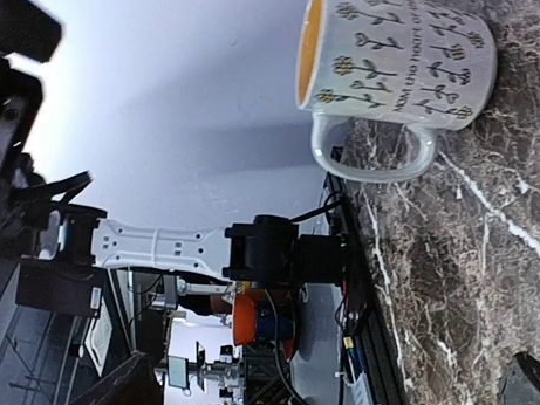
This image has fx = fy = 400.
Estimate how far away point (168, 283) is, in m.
0.888
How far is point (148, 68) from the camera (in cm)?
54.3
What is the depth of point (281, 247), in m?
0.461
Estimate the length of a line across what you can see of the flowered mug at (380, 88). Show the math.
Actual size ≈ 12.9 cm
Endpoints: (296, 70), (481, 110)
Size in pixels = √((481 − 296)² + (110 − 70)²) = 189 px
